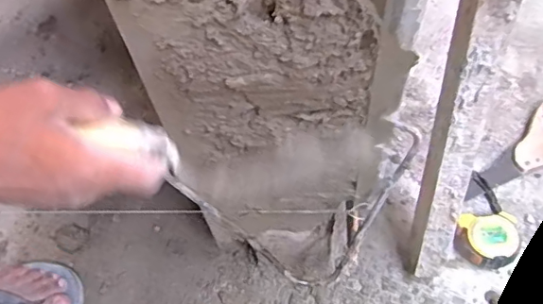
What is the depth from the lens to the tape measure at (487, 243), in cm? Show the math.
Edges: (453, 240), (521, 240)
Real size across the line of sight: about 9.8 cm
Size in the image = 521 - 453 = 68 px
Focal length: about 530 px
Depth = focal length * real size / size in the image = 530 * 9.8 / 68 = 76.4 cm
